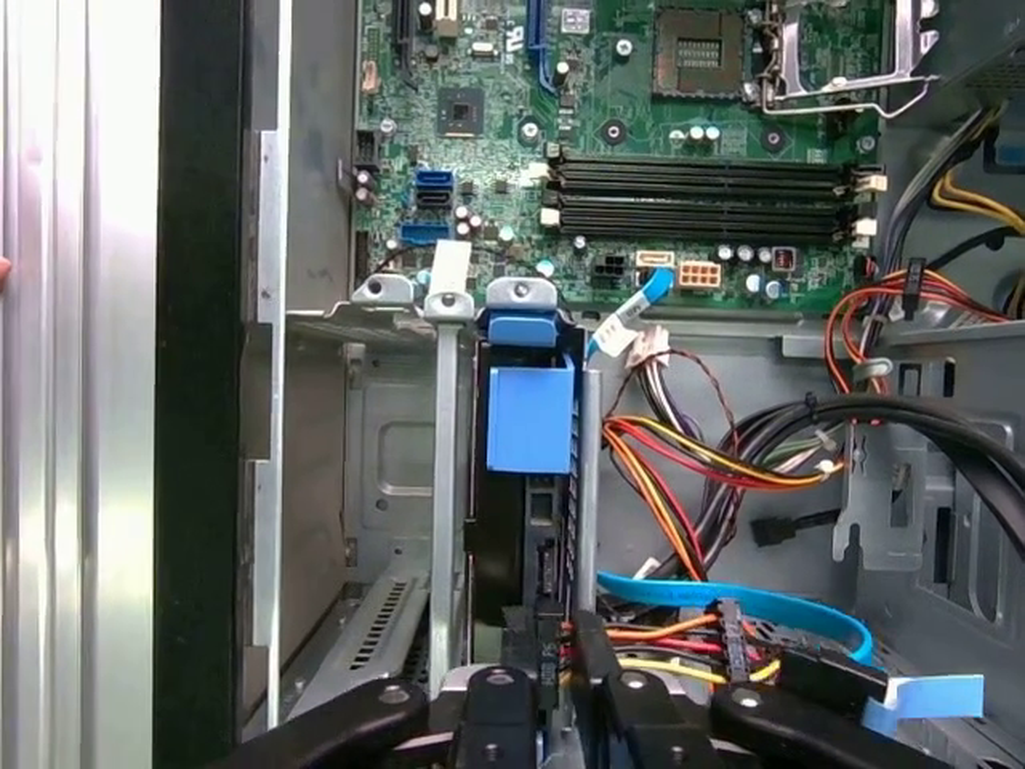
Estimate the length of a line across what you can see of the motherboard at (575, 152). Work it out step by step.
Physical span ≈ 24.1 cm
Edges: (355, 149), (875, 157)
Span in the image = √((875 − 355)² + (157 − 149)²) = 520 px
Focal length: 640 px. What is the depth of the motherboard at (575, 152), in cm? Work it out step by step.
Distance = focal length × physical span / span in the image = 640 × 24.1 / 520 = 29.7 cm
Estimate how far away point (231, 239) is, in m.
0.140
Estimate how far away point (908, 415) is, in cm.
23.3
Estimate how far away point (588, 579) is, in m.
0.168
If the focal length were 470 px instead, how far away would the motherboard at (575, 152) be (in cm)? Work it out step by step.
Distance = focal length × physical span / span in the image = 470 × 24.1 / 520 = 21.8 cm
